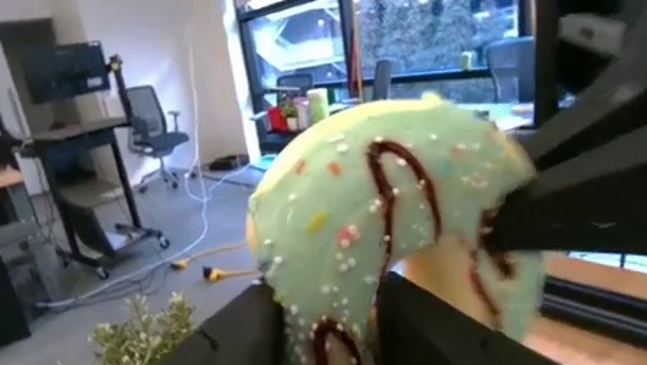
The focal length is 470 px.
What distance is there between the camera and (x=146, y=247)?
3562 mm

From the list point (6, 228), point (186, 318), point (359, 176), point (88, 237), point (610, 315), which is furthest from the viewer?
point (88, 237)

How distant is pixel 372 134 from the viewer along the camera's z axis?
9.4 centimetres

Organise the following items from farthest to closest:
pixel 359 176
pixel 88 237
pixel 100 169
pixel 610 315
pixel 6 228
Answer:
pixel 100 169
pixel 88 237
pixel 6 228
pixel 610 315
pixel 359 176

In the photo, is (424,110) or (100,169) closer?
(424,110)

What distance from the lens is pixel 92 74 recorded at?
3.012 m

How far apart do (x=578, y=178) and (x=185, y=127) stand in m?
5.506

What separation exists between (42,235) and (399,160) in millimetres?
3218

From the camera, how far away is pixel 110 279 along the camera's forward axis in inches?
118.50

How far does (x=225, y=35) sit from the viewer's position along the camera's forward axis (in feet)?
17.961

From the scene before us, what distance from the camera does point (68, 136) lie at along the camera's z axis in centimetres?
312.7

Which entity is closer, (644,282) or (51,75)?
(644,282)

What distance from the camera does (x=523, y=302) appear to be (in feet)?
0.371

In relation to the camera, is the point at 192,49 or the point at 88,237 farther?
the point at 192,49

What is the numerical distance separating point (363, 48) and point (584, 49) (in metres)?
4.305

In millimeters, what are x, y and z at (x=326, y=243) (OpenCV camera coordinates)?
(0, 11, 87)

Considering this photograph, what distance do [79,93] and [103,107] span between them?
2.438ft

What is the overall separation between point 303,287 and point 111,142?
11.813ft

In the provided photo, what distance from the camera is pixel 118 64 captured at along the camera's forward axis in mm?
3113

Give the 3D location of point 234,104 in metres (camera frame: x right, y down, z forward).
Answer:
(-1.082, -0.929, 5.612)

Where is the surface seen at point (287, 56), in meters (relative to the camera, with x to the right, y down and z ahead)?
(-0.396, -1.334, 5.065)

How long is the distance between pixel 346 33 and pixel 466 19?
1.185 m

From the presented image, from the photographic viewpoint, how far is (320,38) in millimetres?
4676
